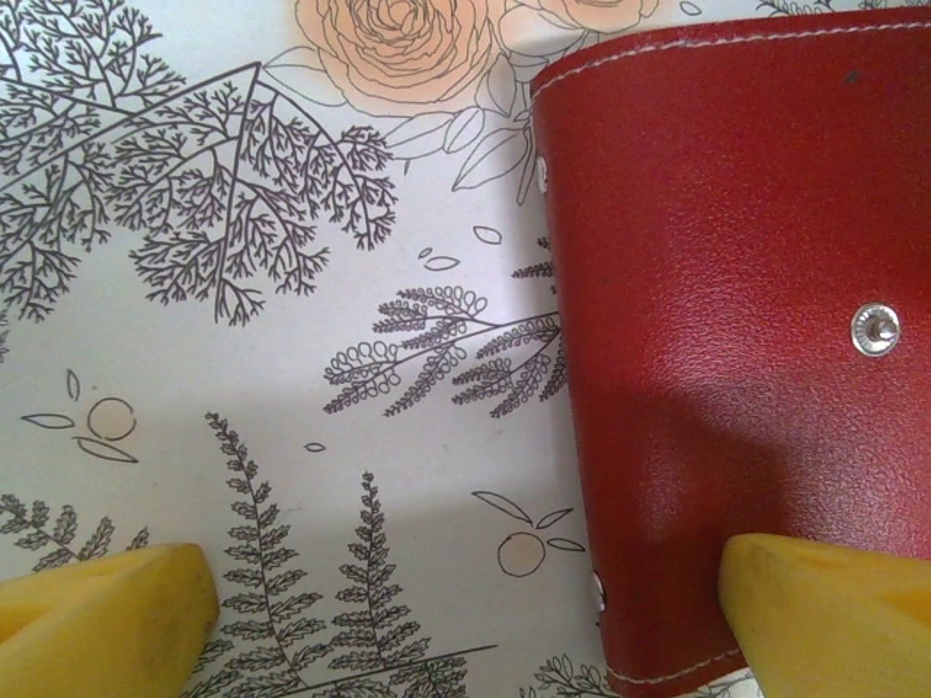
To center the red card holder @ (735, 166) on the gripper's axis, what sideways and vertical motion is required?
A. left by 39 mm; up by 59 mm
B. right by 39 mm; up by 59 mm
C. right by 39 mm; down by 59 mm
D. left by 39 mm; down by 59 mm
B
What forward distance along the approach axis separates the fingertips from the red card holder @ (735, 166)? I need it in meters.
0.022 m
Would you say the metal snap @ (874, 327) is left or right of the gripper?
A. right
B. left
A
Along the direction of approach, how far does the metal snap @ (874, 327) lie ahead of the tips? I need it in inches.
0.6 in
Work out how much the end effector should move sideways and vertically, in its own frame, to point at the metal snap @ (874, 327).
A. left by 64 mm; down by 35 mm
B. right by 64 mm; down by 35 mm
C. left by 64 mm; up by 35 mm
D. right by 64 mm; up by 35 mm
D
